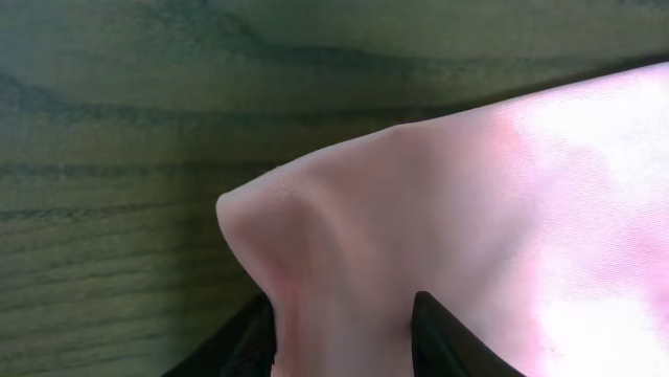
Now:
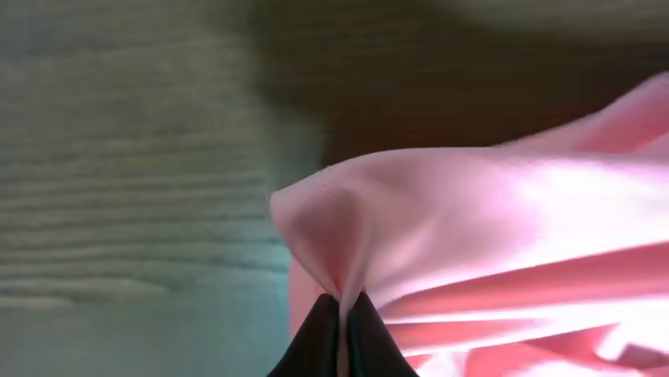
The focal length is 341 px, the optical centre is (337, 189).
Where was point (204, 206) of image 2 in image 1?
out of view
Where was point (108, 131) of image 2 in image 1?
out of view
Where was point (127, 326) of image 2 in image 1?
out of view
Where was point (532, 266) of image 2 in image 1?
out of view
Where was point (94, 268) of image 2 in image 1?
out of view
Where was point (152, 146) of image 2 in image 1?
out of view
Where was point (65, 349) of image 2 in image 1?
out of view
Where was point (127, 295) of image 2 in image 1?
out of view
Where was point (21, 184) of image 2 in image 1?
out of view
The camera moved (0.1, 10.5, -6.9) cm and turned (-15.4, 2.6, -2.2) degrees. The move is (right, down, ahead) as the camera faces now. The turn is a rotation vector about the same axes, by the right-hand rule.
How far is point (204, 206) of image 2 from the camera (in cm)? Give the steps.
Same point in image 1: out of view, so can't triangulate
Depth by eye ≈ 19.9 cm
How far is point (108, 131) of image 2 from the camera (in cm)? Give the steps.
Same point in image 1: out of view, so can't triangulate
Depth by eye ≈ 18.9 cm
